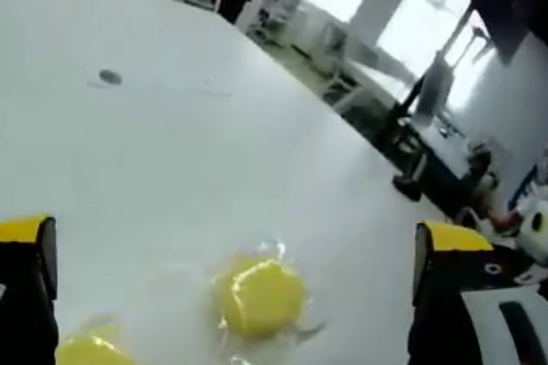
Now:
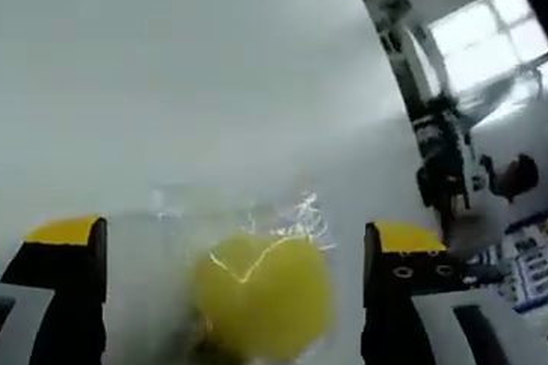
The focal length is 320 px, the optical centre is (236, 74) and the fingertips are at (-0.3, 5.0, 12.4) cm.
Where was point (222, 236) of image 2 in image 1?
[219, 274]
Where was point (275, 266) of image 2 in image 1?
[258, 276]
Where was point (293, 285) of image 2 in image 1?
[273, 285]
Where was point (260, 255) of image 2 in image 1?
[245, 272]
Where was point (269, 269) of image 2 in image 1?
[254, 278]
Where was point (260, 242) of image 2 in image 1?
[244, 265]
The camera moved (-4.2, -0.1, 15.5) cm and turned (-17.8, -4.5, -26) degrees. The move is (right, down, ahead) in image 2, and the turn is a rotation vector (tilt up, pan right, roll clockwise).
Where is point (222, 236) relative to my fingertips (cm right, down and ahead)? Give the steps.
Match in image 1: (219, 274)
Lens distortion: too large to triangulate
Depth ≈ 17.3 cm
Right of the camera ≈ -0.9 cm
Down from the camera ≈ 9.6 cm
From the fingertips = (right, down, depth) − fingertips = (-0.9, 9.6, 17.3) − (-0.3, 5.0, 12.4) = (-0.6, 4.6, 4.9) cm
Between the fingers? no
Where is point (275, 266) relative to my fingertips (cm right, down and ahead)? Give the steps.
Match in image 1: (258, 276)
Lens distortion: too large to triangulate
Depth ≈ 13.8 cm
Right of the camera ≈ 1.9 cm
Down from the camera ≈ 9.6 cm
From the fingertips = (right, down, depth) − fingertips = (1.9, 9.6, 13.8) − (-0.3, 5.0, 12.4) = (2.2, 4.6, 1.4) cm
Between the fingers? no
